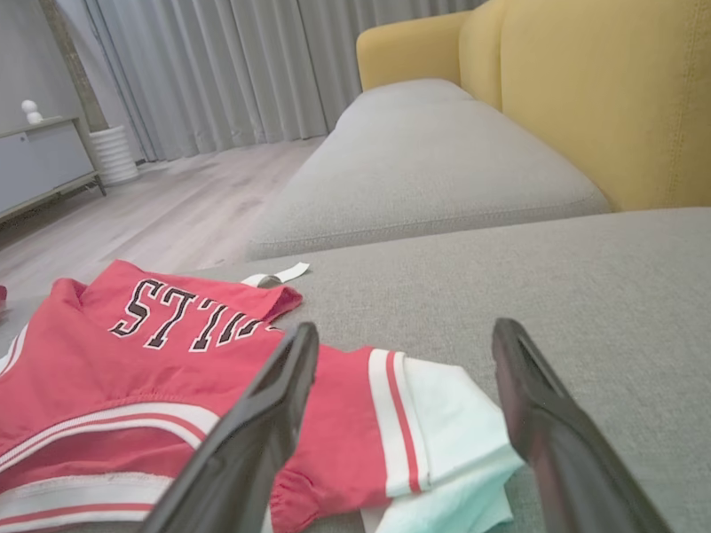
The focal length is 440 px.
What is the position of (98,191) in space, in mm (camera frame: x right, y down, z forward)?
(-1776, -519, 3248)

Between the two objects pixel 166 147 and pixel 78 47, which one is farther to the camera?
pixel 166 147

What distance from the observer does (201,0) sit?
3.47 meters

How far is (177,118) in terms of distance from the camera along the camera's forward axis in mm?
3870

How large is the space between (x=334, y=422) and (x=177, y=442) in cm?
8.3

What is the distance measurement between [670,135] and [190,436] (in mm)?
606

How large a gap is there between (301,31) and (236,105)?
2.593 feet

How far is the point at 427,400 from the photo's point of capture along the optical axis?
19.0 centimetres

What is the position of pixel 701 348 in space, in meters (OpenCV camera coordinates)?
(0.195, 0.046, 0.224)

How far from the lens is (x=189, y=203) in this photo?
2.42 m

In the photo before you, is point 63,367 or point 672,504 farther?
point 63,367

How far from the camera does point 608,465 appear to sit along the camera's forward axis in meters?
0.06

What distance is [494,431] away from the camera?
170 millimetres

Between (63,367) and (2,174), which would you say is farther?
(2,174)

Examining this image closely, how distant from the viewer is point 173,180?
122.04 inches

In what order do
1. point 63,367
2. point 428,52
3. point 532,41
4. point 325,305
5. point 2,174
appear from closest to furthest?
1. point 63,367
2. point 325,305
3. point 532,41
4. point 2,174
5. point 428,52

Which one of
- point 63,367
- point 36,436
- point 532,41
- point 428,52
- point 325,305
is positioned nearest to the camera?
point 36,436

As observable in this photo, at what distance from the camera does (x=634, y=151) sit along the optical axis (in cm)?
57.0

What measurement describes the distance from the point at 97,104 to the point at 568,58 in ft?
11.11

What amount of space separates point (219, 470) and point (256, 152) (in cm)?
369.0

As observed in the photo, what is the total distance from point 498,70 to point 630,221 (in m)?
1.32

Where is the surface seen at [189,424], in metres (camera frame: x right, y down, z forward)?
(-0.082, 0.078, 0.219)

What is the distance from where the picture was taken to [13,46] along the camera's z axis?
280.0 centimetres
